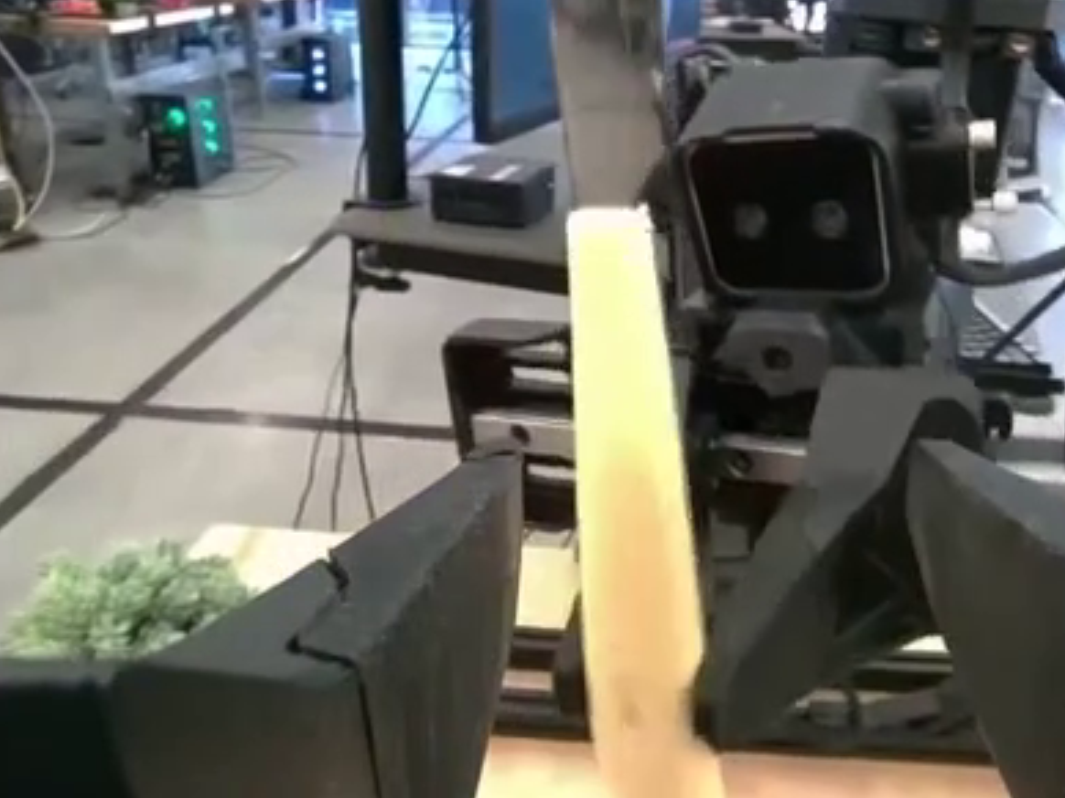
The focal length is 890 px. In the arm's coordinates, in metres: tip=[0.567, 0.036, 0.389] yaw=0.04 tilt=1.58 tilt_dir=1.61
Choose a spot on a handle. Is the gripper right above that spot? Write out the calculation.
Handle: pixel (638, 500)
Going straight down, the gripper lands at: (697, 695)
Offset right in the image ≈ -0.009 m
Offset up in the image ≈ 0.008 m
Image right, in the arm's axes = (cos(yaw), sin(yaw)) = (cos(0.04), sin(0.04)) = (0.999, 0.040)
Image up, in the arm's axes = (-sin(yaw), cos(yaw)) = (-0.040, 0.999)
Move = offset right × image right + offset up × image up = -0.009 × (0.999, 0.040) + 0.008 × (-0.040, 0.999) = (-0.009, 0.008) m
Target = tip + move = (0.567, 0.036) + (-0.009, 0.008) = (0.558, 0.044) m
Length of the move = √((-0.009)² + 0.008²) = 0.012 m
Lined up (within 0.02 m)? 0.012 < 0.02, so yes
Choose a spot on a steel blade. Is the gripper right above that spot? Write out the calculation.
Steel blade: pixel (599, 6)
Going straight down, the gripper lands at: (697, 695)
Offset right in the image ≈ -0.017 m
Offset up in the image ≈ 0.051 m
Image right, in the arm's axes = (cos(yaw), sin(yaw)) = (cos(0.04), sin(0.04)) = (0.999, 0.040)
Image up, in the arm's axes = (-sin(yaw), cos(yaw)) = (-0.040, 0.999)
Move = offset right × image right + offset up × image up = -0.017 × (0.999, 0.040) + 0.051 × (-0.040, 0.999) = (-0.019, 0.050) m
Target = tip + move = (0.567, 0.036) + (-0.019, 0.050) = (0.548, 0.086) m
Length of the move = √((-0.019)² + 0.050²) = 0.053 m
Lined up (within 0.02 m)? 0.053 ≥ 0.02, so no
